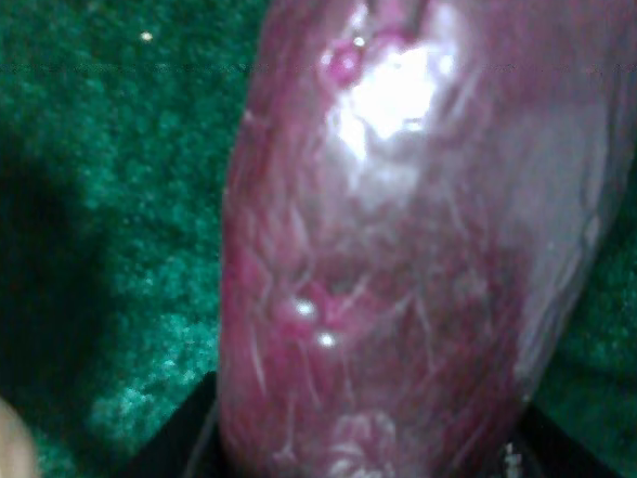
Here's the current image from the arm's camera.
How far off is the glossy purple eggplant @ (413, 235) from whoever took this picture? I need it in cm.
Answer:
Roughly 6.9 cm.
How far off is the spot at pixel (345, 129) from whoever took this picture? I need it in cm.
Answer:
Roughly 6.7 cm.
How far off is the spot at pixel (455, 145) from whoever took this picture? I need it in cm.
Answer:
Roughly 6.6 cm.
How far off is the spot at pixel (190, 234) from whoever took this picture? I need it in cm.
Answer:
Roughly 12.8 cm.
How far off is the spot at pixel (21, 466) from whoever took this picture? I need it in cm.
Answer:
Roughly 12.1 cm.
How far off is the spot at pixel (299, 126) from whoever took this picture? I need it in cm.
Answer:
Roughly 6.9 cm.
